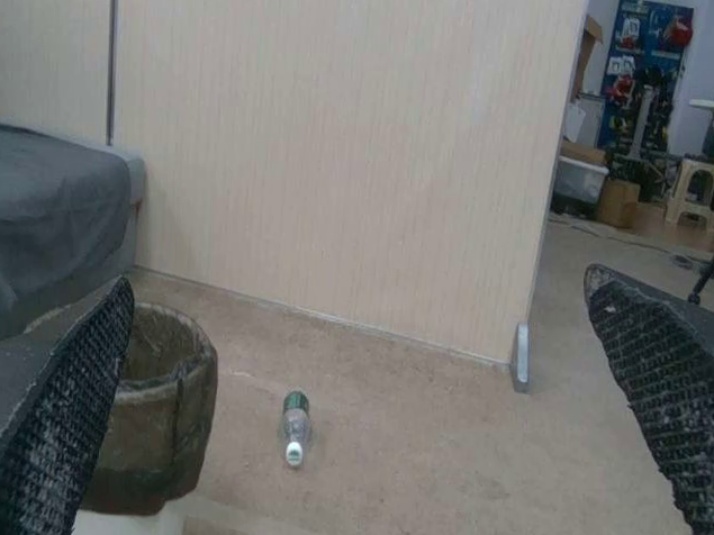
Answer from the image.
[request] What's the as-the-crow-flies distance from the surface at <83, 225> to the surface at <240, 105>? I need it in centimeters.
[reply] 51.6 centimeters
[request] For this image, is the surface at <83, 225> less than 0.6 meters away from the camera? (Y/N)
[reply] N
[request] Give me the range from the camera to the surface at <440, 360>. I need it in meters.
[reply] 1.574 meters
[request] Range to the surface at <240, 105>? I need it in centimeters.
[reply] 159.6 centimeters
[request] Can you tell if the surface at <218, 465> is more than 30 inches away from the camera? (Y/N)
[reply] Y
